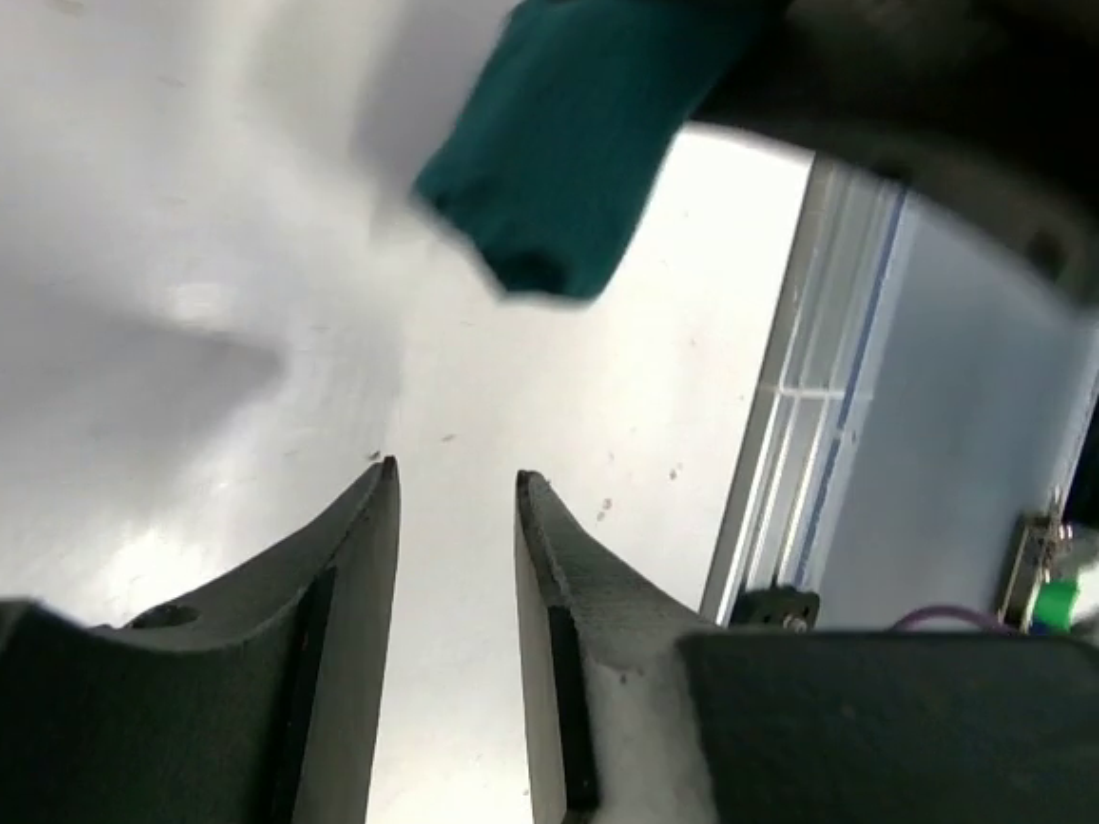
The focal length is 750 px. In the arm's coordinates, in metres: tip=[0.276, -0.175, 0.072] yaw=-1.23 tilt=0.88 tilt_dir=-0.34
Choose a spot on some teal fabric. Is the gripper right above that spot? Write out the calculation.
Teal fabric: pixel (594, 78)
Going straight down, the gripper lands at: (321, 414)
Gap right in the picture: about 0.024 m
Gap up in the picture: about 0.077 m
Picture right, in the arm's axes = (cos(yaw), sin(yaw)) = (cos(-1.23), sin(-1.23)) = (0.334, -0.942)
Picture up, in the arm's axes = (-sin(yaw), cos(yaw)) = (0.942, 0.334)
Move = gap right * picture right + gap up * picture up = 0.024 * (0.334, -0.942) + 0.077 * (0.942, 0.334) = (0.081, 0.003) m
New position = tip + move = (0.276, -0.175) + (0.081, 0.003) = (0.357, -0.172) m
Length of the move = sqrt(0.081^2 + 0.003^2) = 0.081 m
Lined up (within 0.02 m)? 0.081 >= 0.02, so no
